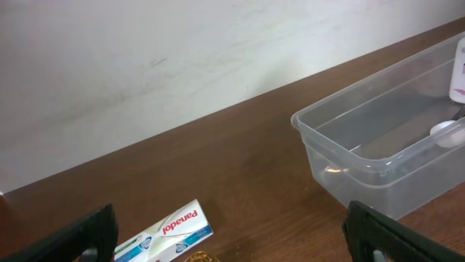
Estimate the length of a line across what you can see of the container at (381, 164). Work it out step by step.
Physical size ~ 16.4 cm
Opposite edges: (374, 74), (434, 198)
Apparent size = sqrt((434 - 374)**2 + (198 - 74)**2) = 138 px
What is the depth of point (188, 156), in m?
0.485
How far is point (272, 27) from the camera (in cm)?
56.8
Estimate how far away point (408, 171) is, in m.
0.212
